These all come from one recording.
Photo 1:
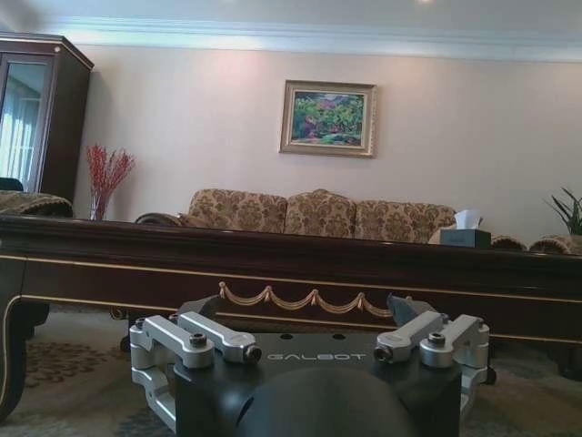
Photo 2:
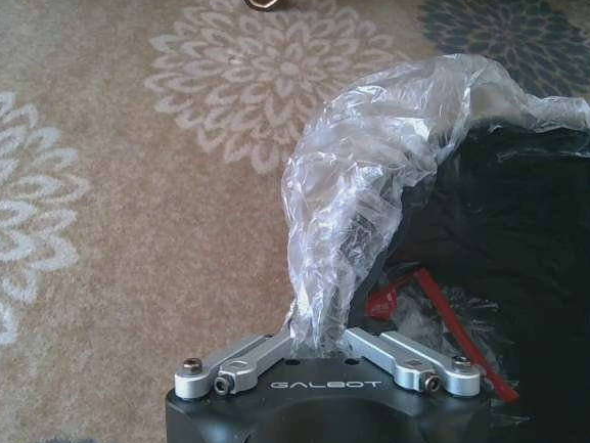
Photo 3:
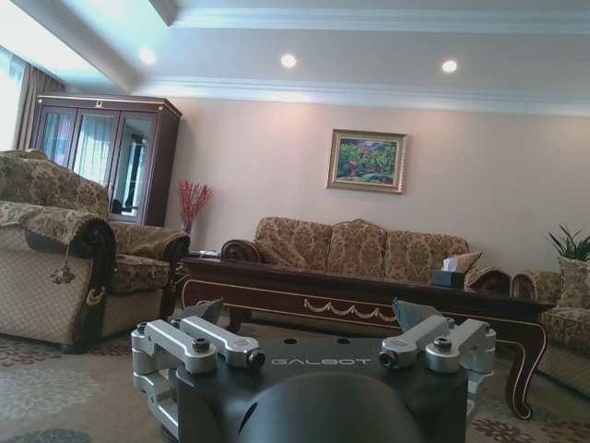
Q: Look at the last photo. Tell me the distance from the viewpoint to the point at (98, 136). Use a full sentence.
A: The point at (98, 136) is at a depth of 12.8 feet.
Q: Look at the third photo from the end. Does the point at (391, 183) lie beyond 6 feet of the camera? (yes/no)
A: yes
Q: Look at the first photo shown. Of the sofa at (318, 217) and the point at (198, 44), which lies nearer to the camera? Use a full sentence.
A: Looking at the sofa at (318, 217) and the point at (198, 44), what sits nearer the lens is the sofa at (318, 217).
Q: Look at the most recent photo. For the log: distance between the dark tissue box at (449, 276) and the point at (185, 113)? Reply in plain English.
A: Straight-line distance, the dark tissue box at (449, 276) to the point at (185, 113): 11.4 feet.
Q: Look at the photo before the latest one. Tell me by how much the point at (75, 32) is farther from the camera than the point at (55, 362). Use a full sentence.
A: The range offset of the point at (75, 32) beyond the point at (55, 362) is 0.8 feet.
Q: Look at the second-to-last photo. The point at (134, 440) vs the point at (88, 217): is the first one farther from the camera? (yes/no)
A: no
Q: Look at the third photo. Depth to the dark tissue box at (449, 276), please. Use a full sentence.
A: The dark tissue box at (449, 276) appears at a camera distance of 6.3 feet.
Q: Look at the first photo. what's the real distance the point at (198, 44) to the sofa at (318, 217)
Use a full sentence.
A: The real-world distance between the point at (198, 44) and the sofa at (318, 217) is approximately 6.4 feet.
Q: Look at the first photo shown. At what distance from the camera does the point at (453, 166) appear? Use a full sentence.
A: The picture puts the point at (453, 166) at a depth of 9.7 feet.
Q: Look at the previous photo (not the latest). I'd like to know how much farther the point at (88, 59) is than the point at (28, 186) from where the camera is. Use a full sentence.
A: The point at (88, 59) sits deeper in the scene than the point at (28, 186), by 0.4 feet.
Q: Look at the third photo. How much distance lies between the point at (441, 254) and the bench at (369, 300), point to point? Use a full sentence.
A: The distance from the point at (441, 254) to the bench at (369, 300) is 6.3 feet.
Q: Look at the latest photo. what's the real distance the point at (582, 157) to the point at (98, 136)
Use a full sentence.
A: The Euclidean distance from the point at (582, 157) to the point at (98, 136) measures 16.4 feet.
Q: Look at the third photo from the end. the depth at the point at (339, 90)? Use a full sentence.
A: The camera sees the point at (339, 90) at a depth of 10.1 feet.
